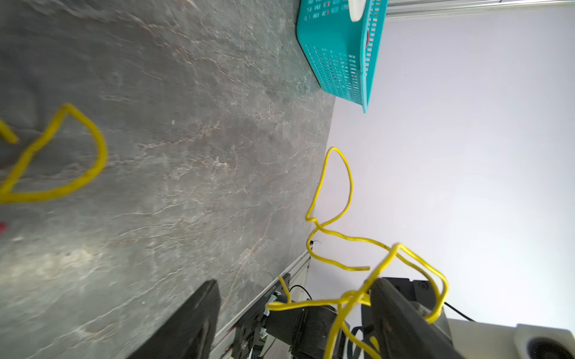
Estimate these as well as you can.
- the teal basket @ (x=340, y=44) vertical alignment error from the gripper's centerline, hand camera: up 11 centimeters
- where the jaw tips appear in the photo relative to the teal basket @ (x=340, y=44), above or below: below
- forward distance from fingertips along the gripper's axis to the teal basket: 25 centimeters
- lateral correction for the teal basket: right
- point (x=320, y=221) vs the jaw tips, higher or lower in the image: higher
